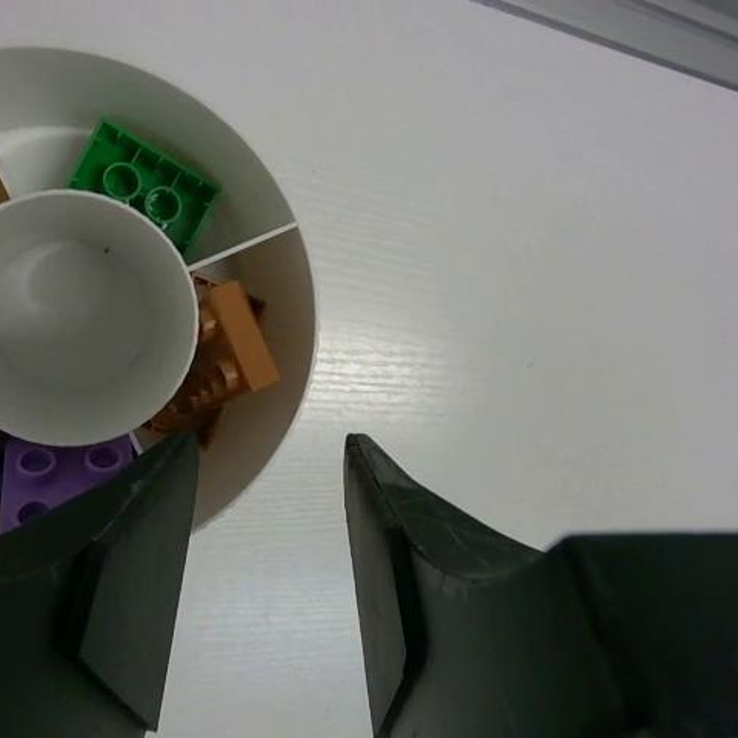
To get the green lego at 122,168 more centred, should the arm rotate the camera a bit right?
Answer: no
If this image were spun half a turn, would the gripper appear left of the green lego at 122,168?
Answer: yes
